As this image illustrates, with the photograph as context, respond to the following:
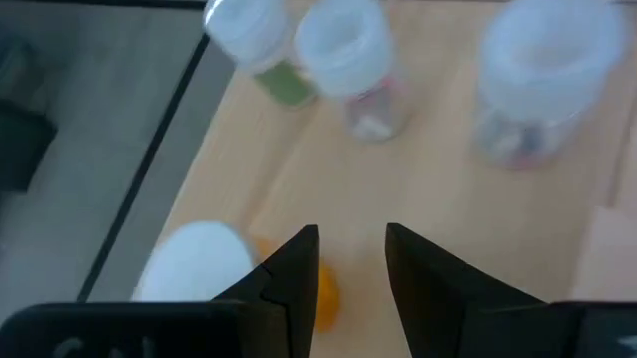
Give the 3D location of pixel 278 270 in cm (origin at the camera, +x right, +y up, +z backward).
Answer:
(-0.9, -2.0, -7.1)

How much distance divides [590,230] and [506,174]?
0.111 feet

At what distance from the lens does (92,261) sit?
47.28 inches

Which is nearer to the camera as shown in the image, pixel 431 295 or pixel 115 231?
pixel 431 295

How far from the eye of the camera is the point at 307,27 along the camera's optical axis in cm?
11.5

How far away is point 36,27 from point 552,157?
2588mm

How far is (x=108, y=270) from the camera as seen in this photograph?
1157mm

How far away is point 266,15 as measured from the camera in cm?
13.4

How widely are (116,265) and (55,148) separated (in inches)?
31.24

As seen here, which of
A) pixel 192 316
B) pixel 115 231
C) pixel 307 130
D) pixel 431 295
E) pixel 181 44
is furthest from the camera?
pixel 181 44

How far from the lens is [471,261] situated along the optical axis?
0.415ft

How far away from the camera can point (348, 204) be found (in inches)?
6.02

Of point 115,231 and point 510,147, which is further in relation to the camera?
point 115,231

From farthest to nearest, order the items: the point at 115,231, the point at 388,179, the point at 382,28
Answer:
the point at 115,231 → the point at 388,179 → the point at 382,28

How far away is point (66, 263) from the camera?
4.135 ft

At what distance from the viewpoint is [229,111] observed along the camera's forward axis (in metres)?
0.201

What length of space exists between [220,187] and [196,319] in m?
0.157

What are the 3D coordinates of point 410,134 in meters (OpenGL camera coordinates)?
(0.043, 0.021, -0.152)

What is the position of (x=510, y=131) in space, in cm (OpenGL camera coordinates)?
(7.7, 1.9, -12.9)

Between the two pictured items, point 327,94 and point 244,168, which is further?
point 244,168

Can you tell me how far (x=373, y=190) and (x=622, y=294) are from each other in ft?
0.311

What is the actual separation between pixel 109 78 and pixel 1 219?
0.831m

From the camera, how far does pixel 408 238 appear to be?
9.1cm
